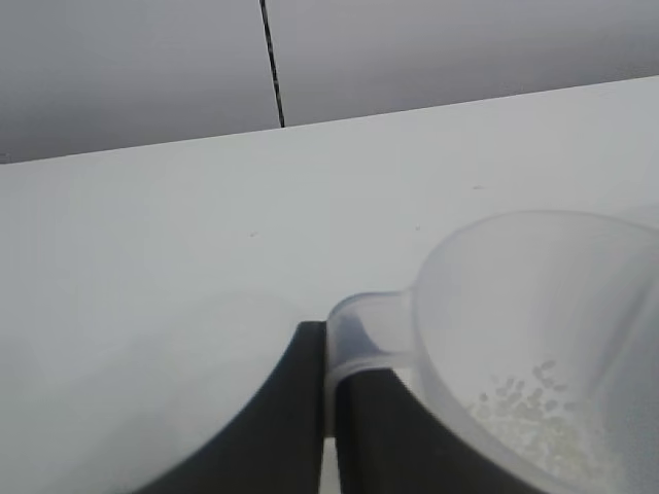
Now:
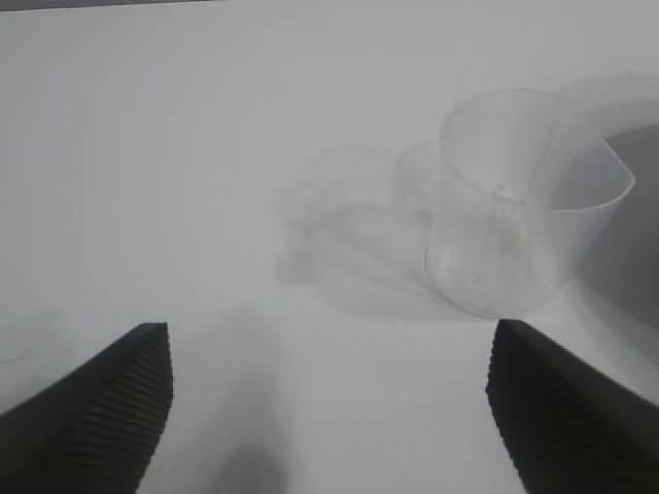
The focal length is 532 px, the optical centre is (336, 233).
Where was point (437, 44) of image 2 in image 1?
[432, 182]
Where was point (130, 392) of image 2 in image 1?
on the gripper
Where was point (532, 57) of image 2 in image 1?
[545, 191]
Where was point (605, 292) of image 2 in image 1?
out of view
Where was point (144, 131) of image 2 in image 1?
[87, 330]
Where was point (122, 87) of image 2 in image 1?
[67, 268]
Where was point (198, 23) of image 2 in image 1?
[162, 174]
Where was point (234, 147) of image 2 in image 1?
[194, 346]
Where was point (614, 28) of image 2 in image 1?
[633, 146]
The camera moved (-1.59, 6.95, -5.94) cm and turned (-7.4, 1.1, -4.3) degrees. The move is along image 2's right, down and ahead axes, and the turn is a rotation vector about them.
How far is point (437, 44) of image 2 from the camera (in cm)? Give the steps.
Same point in image 1: (432, 182)
Lens distortion: small
Without the rotation = (432, 182) rotated by (7.4, -1.1, 4.3) degrees = (430, 119)
Shift in y = 119 − 44 = 75 px
Pixels from centre = 119 − 233 = -114 px
Depth = (focal length × move down − pixels from centre × move ahead) ÷ shift = (532 × 6.95 − (-114) × (-5.94)) ÷ 75 = (3697.4 − 677.16) ÷ 75 = 3020.24 ÷ 75 = 40.3 cm
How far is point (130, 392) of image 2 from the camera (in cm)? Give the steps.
Same point in image 1: it moves with the camera, so can't triangulate
Depth by eye ≈ 10.1 cm
